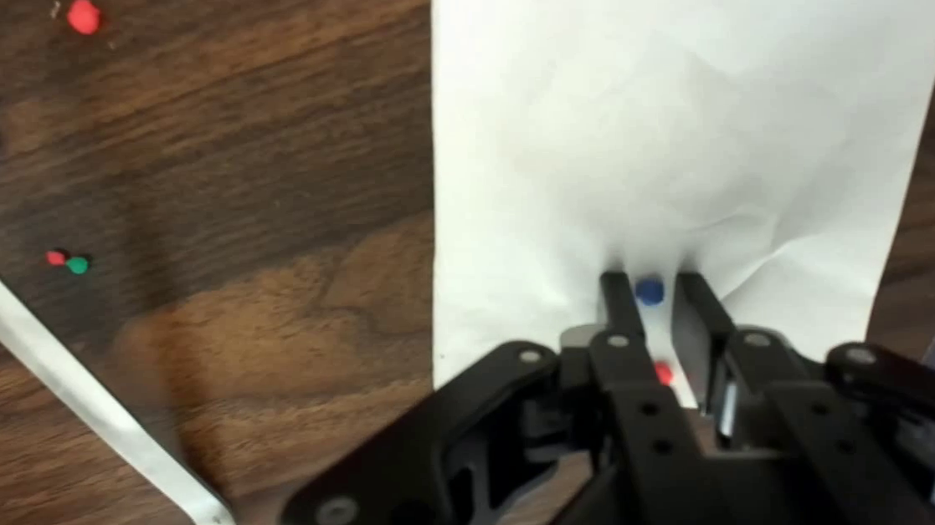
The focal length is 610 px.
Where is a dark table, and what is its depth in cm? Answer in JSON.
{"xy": [250, 196], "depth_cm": 16.2}
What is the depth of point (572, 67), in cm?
15.0
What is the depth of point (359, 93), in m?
0.15
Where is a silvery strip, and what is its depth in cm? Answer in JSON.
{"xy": [101, 415], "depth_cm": 16.3}
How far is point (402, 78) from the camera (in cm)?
15.1
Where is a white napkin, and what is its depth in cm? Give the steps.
Pixel: (669, 138)
Edges: (434, 175), (910, 175)
Apparent size = 910 - 434 = 476 px
Actual size ~ 12.3 cm
Depth = focal length * actual size / apparent size = 610 * 12.3 / 476 = 15.8 cm
